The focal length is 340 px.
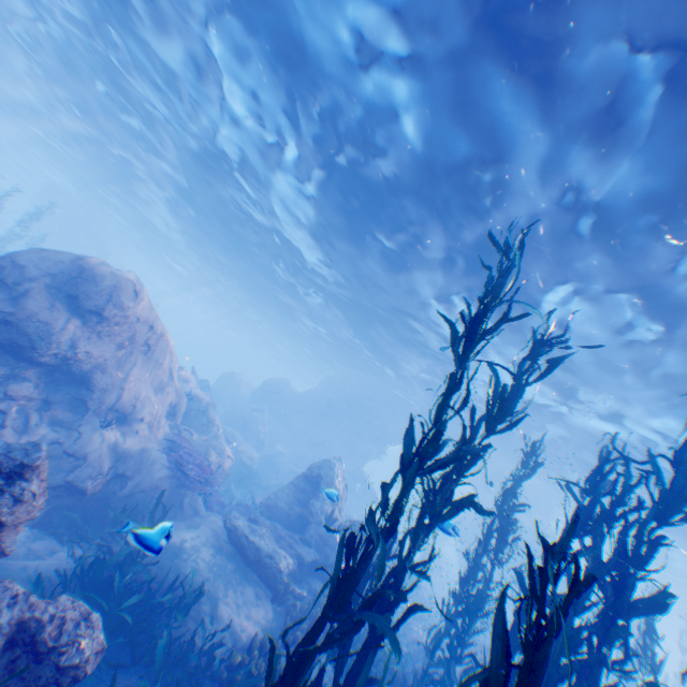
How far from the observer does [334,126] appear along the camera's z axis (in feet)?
35.4

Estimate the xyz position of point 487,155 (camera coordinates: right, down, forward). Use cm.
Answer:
(370, -483, 880)

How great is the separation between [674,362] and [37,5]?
27790 millimetres

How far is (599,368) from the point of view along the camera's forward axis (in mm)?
13102

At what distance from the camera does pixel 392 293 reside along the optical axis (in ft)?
56.7

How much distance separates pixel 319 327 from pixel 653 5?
24675mm

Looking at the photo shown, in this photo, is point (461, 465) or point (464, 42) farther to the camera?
point (464, 42)

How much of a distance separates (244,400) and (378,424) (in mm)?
13509

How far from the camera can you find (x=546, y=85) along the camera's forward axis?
696 cm

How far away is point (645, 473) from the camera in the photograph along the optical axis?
19.1 ft

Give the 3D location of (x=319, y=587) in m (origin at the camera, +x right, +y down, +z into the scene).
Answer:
(-0.74, 7.47, 10.51)

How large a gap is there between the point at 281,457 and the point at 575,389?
20252 millimetres

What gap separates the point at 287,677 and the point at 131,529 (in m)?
2.11

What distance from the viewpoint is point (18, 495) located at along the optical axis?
187 inches

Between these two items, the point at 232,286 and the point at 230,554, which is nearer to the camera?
the point at 230,554

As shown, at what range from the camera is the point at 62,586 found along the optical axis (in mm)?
6727

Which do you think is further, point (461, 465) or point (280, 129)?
point (280, 129)

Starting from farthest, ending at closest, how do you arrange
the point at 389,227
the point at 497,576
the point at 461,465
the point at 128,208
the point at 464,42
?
the point at 128,208, the point at 497,576, the point at 389,227, the point at 464,42, the point at 461,465

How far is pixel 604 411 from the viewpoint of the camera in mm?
15234

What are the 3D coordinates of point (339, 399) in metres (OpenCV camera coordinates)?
(-0.34, 5.16, 31.42)

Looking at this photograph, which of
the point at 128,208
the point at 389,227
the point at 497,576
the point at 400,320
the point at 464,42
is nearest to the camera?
the point at 464,42

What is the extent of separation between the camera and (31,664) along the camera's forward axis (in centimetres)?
407

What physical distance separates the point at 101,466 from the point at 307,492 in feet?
23.6
